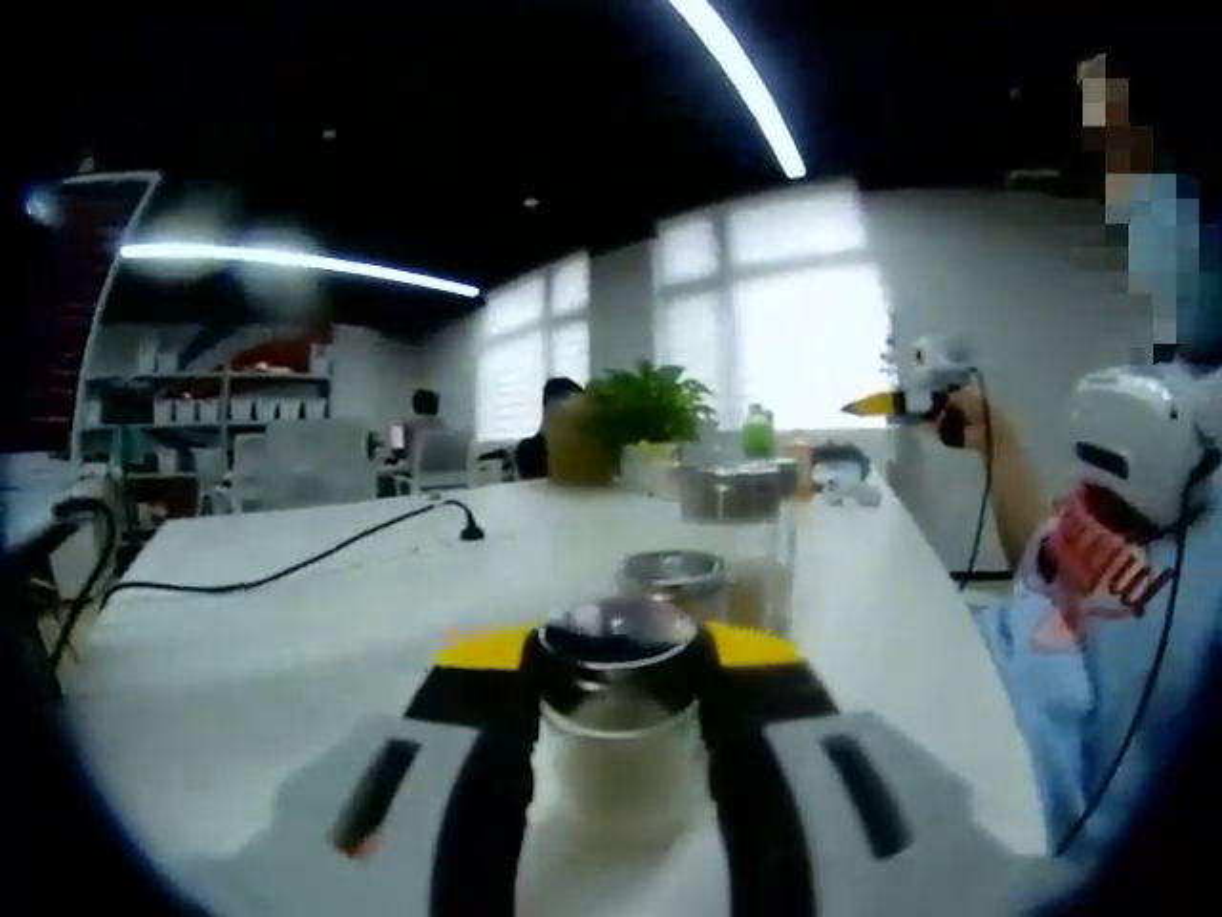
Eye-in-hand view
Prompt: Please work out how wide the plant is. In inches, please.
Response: 13.8

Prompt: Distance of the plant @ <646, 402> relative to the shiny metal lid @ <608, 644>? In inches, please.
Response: 38.4

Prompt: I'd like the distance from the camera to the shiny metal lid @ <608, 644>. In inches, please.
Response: 3.6

